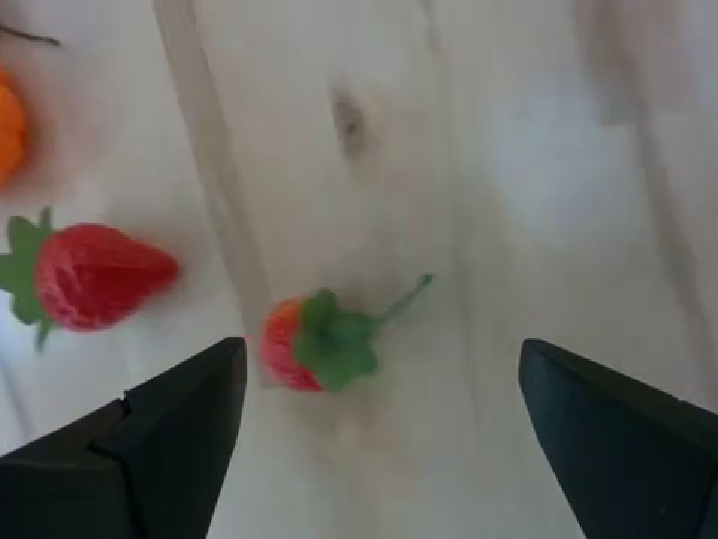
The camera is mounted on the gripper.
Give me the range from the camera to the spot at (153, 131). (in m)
0.146m
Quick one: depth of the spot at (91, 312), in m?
0.130m
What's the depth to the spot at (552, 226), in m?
0.128m
